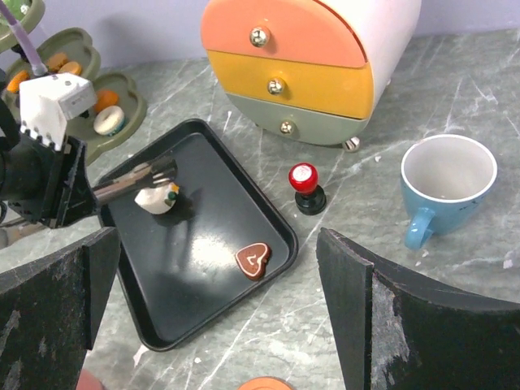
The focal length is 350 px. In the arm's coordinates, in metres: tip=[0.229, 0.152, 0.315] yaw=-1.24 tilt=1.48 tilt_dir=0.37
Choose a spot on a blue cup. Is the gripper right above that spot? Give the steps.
Blue cup: at (448, 162)
Spot straight below the gripper: (317, 358)
Error right in the picture ~ 0.175 m
Error up in the picture ~ 0.177 m
Picture right, in the arm's axes = (cos(yaw), sin(yaw)) = (cos(-1.24), sin(-1.24)) = (0.325, -0.946)
Picture up, in the arm's axes = (-sin(yaw), cos(yaw)) = (0.946, 0.325)
Move = error right * picture right + error up * picture up = 0.175 * (0.325, -0.946) + 0.177 * (0.946, 0.325) = (0.224, -0.108) m
Target = tip + move = (0.229, 0.152) + (0.224, -0.108) = (0.453, 0.044) m
Distance to move = sqrt(0.224**2 + (-0.108)**2) = 0.249 m
Lined up (within 0.02 m)? 0.249 >= 0.02, so no
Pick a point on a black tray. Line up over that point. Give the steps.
Black tray: at (184, 282)
Spot straight below the gripper: (317, 358)
Error right in the picture ~ -0.171 m
Error up in the picture ~ 0.106 m
Picture right, in the arm's axes = (cos(yaw), sin(yaw)) = (cos(-1.24), sin(-1.24)) = (0.325, -0.946)
Picture up, in the arm's axes = (-sin(yaw), cos(yaw)) = (0.946, 0.325)
Move = error right * picture right + error up * picture up = -0.171 * (0.325, -0.946) + 0.106 * (0.946, 0.325) = (0.045, 0.196) m
Target = tip + move = (0.229, 0.152) + (0.045, 0.196) = (0.274, 0.348) m
Distance to move = sqrt(0.045**2 + 0.196**2) = 0.201 m
Lined up to begin with (within 0.02 m)? 0.201 >= 0.02, so no
